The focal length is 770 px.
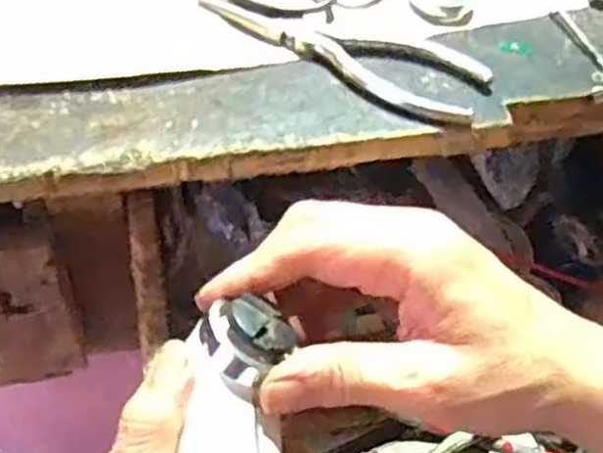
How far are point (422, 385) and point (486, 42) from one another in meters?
0.22

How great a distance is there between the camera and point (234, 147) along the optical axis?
351 millimetres

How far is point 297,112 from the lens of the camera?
370 mm

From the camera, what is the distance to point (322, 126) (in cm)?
36.3

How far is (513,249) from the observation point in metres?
0.51

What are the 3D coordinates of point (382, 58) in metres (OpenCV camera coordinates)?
(0.041, -0.084, 0.391)

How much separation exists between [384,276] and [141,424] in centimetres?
10.1

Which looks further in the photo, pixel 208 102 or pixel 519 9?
pixel 519 9

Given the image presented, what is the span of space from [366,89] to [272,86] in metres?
0.05

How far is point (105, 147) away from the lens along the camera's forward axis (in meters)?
0.34

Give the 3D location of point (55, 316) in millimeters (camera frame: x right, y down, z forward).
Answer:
(-143, 53, 447)

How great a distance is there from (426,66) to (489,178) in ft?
0.46

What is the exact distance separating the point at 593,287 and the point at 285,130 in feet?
0.86

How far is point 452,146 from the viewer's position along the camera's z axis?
371 millimetres

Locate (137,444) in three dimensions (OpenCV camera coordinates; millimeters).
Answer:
(-57, 76, 262)

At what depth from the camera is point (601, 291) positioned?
1.655 ft

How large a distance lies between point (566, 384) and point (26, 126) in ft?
0.83

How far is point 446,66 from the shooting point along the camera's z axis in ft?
1.27

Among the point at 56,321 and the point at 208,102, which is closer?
the point at 208,102

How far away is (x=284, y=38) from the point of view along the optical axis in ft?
1.29
